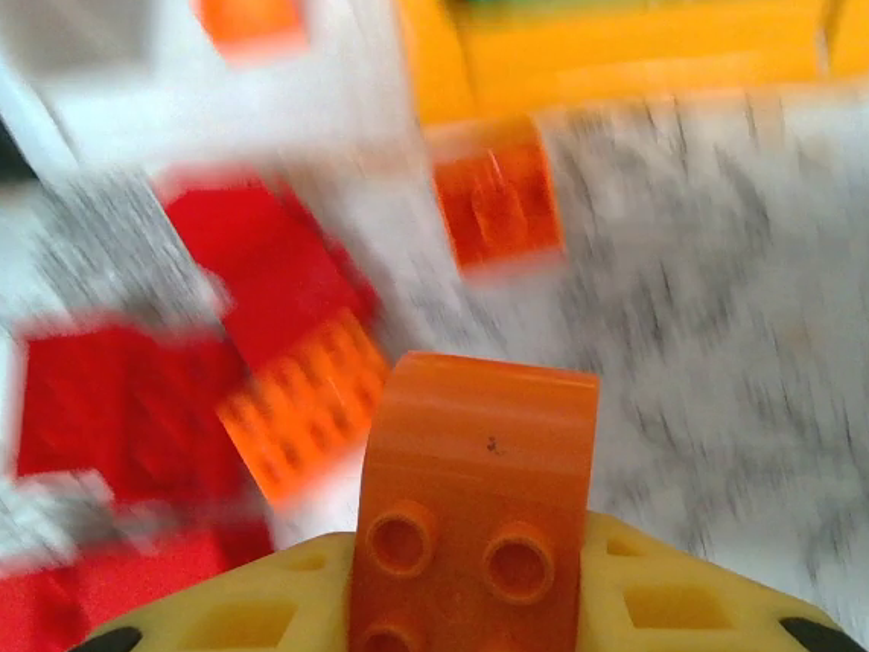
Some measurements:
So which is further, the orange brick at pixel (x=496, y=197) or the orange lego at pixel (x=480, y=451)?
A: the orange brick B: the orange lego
A
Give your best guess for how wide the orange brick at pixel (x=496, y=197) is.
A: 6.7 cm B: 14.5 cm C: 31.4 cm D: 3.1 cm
D
